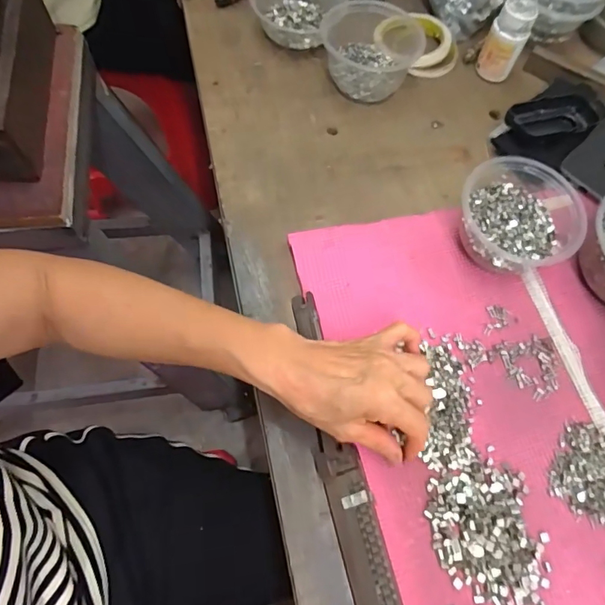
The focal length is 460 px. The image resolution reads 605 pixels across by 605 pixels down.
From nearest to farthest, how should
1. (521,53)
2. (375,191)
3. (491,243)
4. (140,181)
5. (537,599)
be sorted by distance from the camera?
(537,599) < (491,243) < (375,191) < (521,53) < (140,181)

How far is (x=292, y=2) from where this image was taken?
0.589 metres

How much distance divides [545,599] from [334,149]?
18.10 inches

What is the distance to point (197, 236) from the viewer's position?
109.1 centimetres

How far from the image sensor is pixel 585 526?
0.357 m

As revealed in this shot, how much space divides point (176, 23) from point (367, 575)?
3.005 ft

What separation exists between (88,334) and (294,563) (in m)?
0.234

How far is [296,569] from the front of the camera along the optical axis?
352 mm

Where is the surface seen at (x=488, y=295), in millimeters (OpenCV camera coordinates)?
(183, -7, 440)

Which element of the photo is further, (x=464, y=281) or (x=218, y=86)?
(x=218, y=86)

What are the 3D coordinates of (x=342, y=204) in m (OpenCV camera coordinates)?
(0.044, -0.105, 0.496)

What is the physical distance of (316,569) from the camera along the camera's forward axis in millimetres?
353

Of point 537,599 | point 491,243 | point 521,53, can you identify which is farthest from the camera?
point 521,53

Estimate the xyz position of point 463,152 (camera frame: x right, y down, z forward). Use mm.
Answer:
(189, -175, 530)

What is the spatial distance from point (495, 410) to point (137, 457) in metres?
0.393

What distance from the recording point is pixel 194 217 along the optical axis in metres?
1.023

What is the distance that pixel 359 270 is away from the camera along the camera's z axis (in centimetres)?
43.6

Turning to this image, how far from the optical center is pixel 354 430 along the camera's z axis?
1.120 ft

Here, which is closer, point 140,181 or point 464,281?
point 464,281

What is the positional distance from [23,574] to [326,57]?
1.873 ft

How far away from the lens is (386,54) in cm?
56.1

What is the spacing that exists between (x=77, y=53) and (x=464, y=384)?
2.025 ft

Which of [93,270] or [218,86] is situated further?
[218,86]
